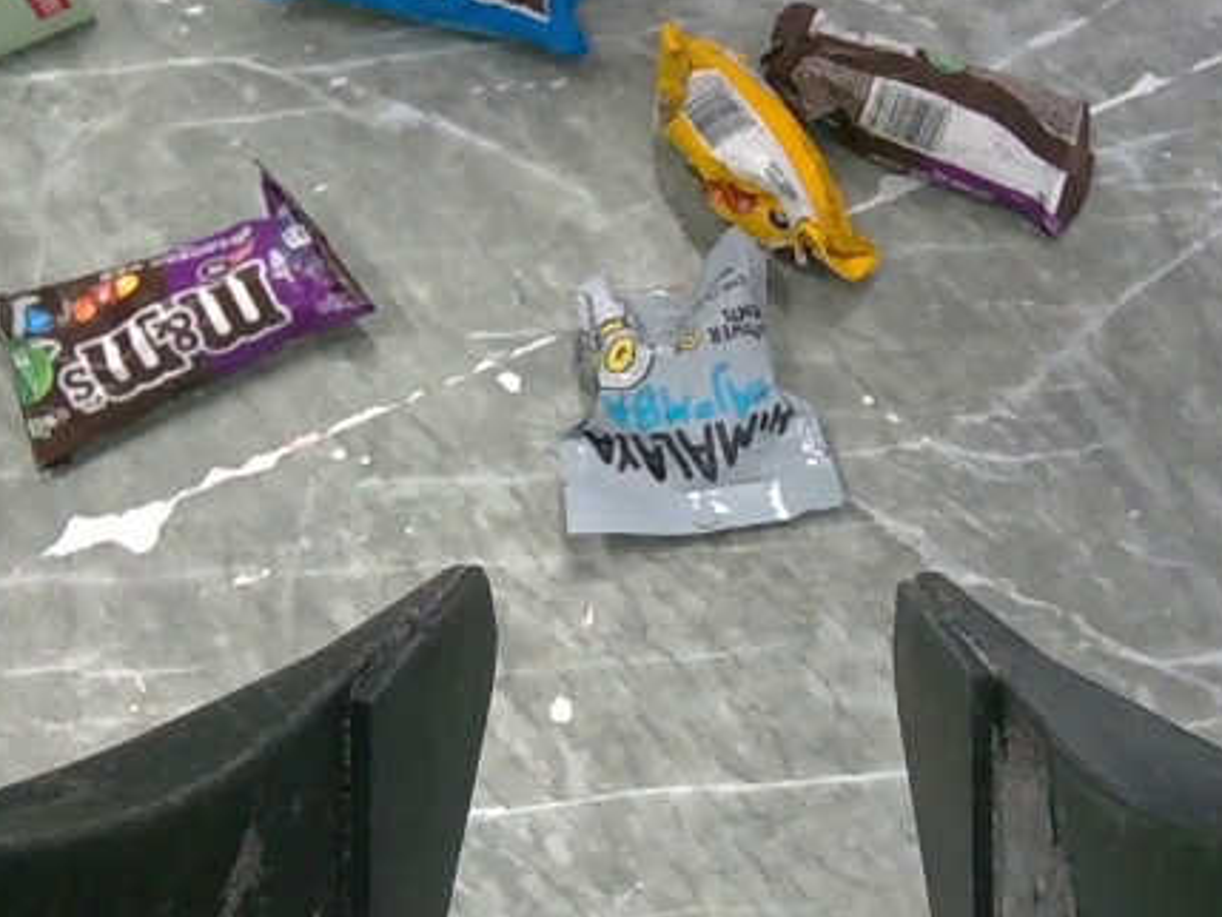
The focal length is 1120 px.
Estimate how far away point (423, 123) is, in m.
0.417
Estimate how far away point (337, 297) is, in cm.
36.5
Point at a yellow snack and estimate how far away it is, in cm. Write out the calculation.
Location: (761, 172)
Opposite edges: (704, 191), (802, 128)
Span in pixels = √((802 − 704)² + (191 − 128)²) = 117 px
Actual span ≈ 4.0 cm
Distance = focal length × actual span ÷ span in pixels = 1120 × 4.0 ÷ 117 = 38.3 cm
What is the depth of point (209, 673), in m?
0.333
